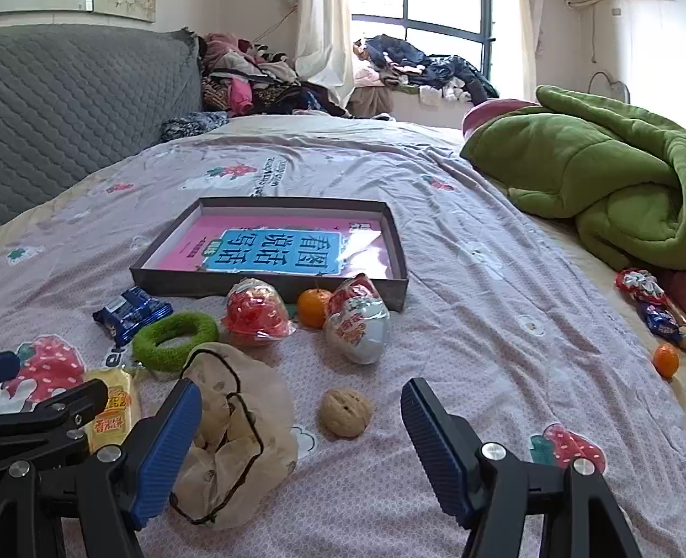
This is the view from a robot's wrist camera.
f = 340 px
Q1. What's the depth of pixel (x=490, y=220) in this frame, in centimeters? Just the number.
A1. 56.0

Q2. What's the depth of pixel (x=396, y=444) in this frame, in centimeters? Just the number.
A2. 20.2

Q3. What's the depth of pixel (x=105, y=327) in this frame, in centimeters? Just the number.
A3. 27.6

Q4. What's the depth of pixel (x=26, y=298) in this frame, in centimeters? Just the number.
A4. 28.7

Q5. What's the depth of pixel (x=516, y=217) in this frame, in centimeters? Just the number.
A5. 57.9

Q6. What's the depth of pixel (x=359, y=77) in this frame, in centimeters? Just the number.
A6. 235.8

